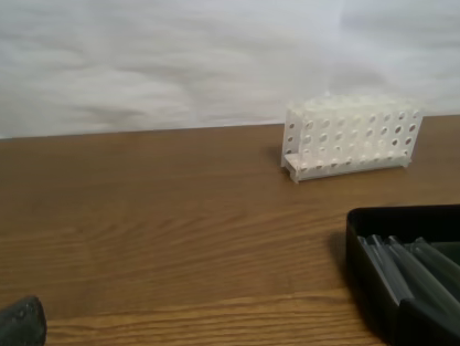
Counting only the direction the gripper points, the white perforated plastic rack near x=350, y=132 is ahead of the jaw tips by 38.4 cm.
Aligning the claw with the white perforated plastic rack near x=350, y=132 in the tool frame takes 14.8 cm to the right and 6.8 cm down.
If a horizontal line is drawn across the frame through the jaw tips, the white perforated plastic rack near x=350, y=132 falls above it.
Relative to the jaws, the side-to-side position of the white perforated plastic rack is 14.8 cm to the right.
